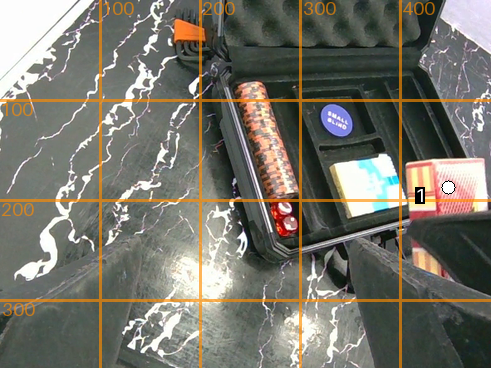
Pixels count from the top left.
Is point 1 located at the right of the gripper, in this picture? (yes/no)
Yes.
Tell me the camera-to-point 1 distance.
9.2 inches.
